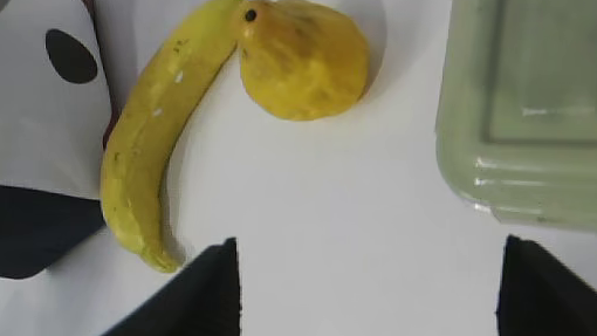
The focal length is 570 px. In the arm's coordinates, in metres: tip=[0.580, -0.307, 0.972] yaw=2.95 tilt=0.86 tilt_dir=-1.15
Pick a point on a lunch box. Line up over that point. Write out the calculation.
Lunch box: pixel (581, 61)
Going straight down, the gripper lands at: (563, 287)
Gap right in the image: about 0.027 m
Gap up in the image: about 0.080 m
Image right, in the arm's axes = (cos(yaw), sin(yaw)) = (cos(2.95), sin(2.95)) = (-0.982, 0.190)
Image up, in the arm's axes = (-sin(yaw), cos(yaw)) = (-0.190, -0.982)
Move = gap right * image right + gap up * image up = 0.027 * (-0.982, 0.190) + 0.080 * (-0.190, -0.982) = (-0.042, -0.073) m
New position = tip + move = (0.580, -0.307) + (-0.042, -0.073) = (0.538, -0.380) m
Length of the move = sqrt((-0.042)^2 + (-0.073)^2) = 0.084 m
Lined up already (within 0.02 m)? 0.084 >= 0.02, so no
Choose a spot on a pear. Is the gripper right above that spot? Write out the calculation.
Pear: pixel (303, 56)
Going straight down, the gripper lands at: (563, 287)
Gap right in the image: about -0.108 m
Gap up in the image: about 0.117 m
Image right, in the arm's axes = (cos(yaw), sin(yaw)) = (cos(2.95), sin(2.95)) = (-0.982, 0.190)
Image up, in the arm's axes = (-sin(yaw), cos(yaw)) = (-0.190, -0.982)
Move = gap right * image right + gap up * image up = -0.108 * (-0.982, 0.190) + 0.117 * (-0.190, -0.982) = (0.084, -0.135) m
New position = tip + move = (0.580, -0.307) + (0.084, -0.135) = (0.664, -0.442) m
Length of the move = sqrt(0.084^2 + (-0.135)^2) = 0.159 m
Lined up (within 0.02 m)? 0.159 >= 0.02, so no
